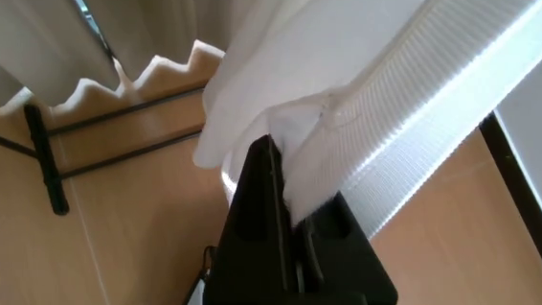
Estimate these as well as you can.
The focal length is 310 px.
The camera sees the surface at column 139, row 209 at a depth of 108.6 cm.
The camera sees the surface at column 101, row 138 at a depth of 110.6 cm.
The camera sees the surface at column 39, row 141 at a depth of 104.3 cm.
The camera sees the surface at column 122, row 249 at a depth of 104.5 cm.
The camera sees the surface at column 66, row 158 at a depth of 106.7 cm.
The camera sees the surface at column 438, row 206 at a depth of 133.8 cm.
